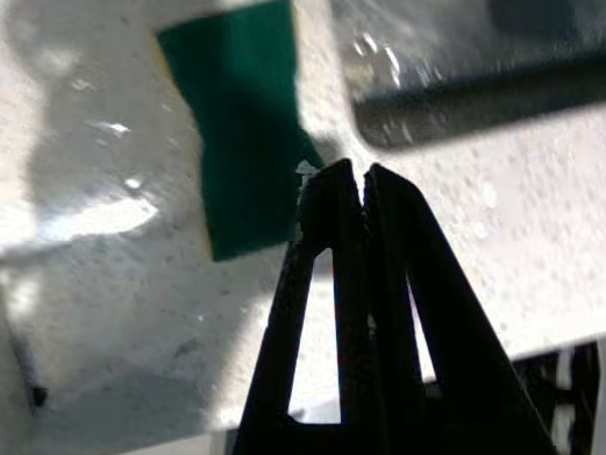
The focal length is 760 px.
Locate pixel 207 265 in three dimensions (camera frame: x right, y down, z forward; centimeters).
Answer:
(-4.1, 1.6, 32.1)

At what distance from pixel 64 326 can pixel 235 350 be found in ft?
0.24

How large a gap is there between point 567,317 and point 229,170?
163 mm

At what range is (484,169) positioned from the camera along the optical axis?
331mm

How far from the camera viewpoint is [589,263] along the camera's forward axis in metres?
0.34

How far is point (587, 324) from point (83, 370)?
0.22m

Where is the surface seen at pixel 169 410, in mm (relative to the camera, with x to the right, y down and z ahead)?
(-58, 78, 326)

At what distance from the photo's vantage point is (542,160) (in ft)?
1.09

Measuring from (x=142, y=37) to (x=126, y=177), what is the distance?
0.06 meters

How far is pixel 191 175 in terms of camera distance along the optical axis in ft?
1.04

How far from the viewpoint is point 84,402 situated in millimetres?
321

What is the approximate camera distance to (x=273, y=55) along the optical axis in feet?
1.04

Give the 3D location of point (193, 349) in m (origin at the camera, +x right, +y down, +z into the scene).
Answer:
(-0.047, 0.052, 0.325)

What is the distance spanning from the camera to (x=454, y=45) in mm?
340

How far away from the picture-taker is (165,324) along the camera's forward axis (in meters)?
0.32

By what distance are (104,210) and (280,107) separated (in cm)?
8.5

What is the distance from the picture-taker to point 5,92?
304 millimetres

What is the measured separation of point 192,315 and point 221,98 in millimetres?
92
